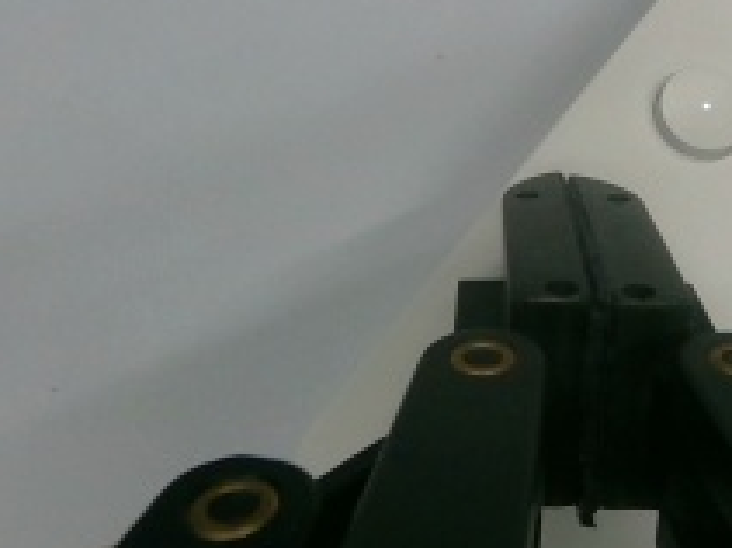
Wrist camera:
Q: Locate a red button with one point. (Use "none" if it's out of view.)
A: none
Q: Give a pixel on the round white button, and its distance along the optical axis in inches. (Use "none" if it's out of view.)
A: 709,109, 4.4 inches
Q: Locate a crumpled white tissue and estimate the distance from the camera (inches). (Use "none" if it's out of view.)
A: none
Q: What's the z-distance of point 719,247 from the camera?
A: Approximately 4.2 inches
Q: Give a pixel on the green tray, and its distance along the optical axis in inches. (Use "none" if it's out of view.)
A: none
